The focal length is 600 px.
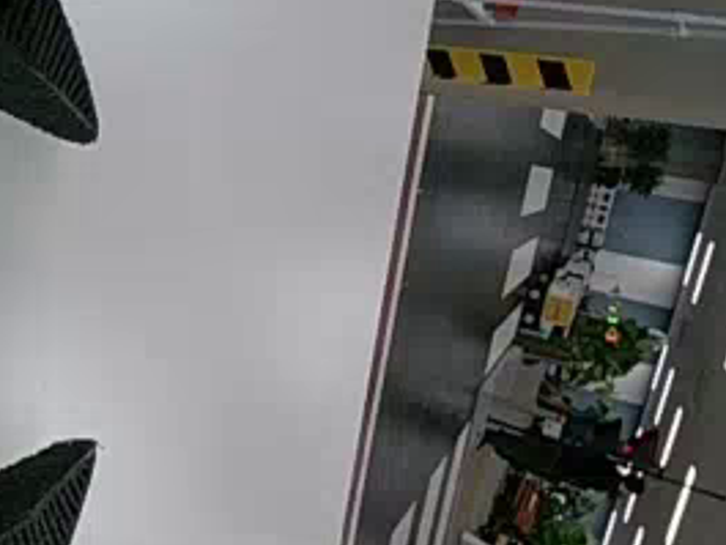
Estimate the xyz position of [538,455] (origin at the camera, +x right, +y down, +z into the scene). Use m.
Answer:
(1.847, 1.951, 6.322)

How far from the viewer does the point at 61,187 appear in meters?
0.21

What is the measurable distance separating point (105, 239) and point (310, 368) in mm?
239

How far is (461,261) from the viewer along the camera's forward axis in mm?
4539

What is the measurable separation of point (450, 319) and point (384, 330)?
59.60 inches

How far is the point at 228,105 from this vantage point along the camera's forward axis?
0.949 ft

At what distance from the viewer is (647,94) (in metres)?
1.86

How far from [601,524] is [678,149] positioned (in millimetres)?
7335

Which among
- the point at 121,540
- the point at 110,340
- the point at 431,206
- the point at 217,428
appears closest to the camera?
the point at 110,340

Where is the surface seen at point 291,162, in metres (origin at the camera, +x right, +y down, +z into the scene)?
(-0.043, -0.065, 0.354)

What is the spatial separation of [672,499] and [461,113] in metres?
6.67

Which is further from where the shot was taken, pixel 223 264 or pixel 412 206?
pixel 412 206

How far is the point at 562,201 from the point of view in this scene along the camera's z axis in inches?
358.74

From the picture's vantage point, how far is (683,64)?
70.69 inches

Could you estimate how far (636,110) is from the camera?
2.22m

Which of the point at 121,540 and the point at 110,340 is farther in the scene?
the point at 121,540

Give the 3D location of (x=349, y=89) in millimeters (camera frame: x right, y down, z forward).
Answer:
(-10, -123, 401)

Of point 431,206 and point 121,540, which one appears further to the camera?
point 431,206

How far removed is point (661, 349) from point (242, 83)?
40.984 feet

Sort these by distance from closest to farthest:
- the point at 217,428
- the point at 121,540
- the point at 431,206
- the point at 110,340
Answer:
the point at 110,340
the point at 121,540
the point at 217,428
the point at 431,206

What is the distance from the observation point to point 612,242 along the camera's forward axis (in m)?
12.26

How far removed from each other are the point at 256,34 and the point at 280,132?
5.7cm

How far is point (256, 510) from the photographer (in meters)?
0.42
